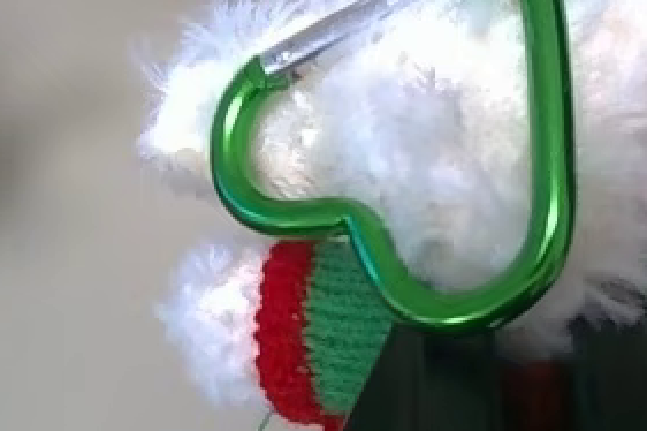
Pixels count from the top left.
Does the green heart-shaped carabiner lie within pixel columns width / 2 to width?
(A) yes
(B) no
(A) yes

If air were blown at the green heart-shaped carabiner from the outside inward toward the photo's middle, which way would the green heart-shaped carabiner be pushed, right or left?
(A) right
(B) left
(B) left

